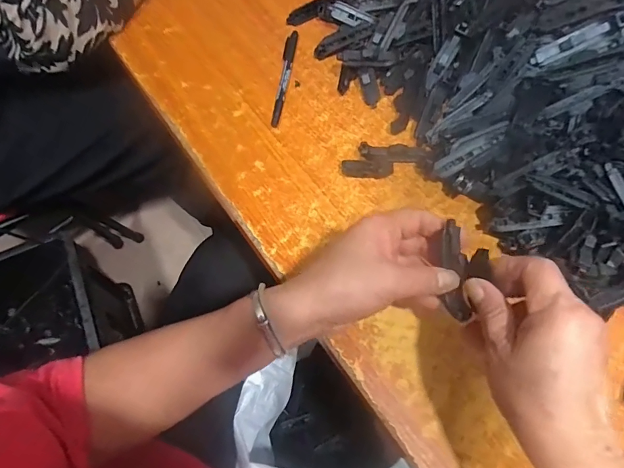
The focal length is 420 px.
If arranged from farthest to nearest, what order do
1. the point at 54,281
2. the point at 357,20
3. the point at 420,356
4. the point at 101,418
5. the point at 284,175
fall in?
the point at 54,281
the point at 357,20
the point at 284,175
the point at 420,356
the point at 101,418

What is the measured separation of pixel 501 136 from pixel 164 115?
1.176ft

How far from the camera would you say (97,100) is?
1.773ft

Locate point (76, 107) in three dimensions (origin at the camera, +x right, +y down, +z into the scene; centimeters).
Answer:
(-31.9, -17.1, 54.1)

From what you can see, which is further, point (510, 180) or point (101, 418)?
point (510, 180)

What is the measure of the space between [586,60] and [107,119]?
1.857ft

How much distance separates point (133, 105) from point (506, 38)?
474mm

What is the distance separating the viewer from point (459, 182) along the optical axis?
1.390 ft

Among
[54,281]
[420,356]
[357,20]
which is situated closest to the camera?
[420,356]

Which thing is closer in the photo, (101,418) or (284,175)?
(101,418)

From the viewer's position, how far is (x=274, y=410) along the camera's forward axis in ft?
1.59

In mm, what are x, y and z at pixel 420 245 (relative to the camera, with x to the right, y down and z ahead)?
(89, 9, 354)

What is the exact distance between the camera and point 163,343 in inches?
11.81

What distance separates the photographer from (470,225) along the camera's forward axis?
0.43m

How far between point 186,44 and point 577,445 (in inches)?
21.24

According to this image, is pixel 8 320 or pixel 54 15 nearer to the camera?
pixel 54 15

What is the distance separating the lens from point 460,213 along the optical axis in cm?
43.8

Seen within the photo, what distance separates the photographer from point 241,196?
1.407ft

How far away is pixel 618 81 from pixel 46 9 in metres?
0.58

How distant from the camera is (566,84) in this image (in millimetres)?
421

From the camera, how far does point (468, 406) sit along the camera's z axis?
14.31 inches

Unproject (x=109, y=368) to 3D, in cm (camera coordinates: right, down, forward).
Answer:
(-14.8, 9.8, 29.2)

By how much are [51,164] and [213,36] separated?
283 mm
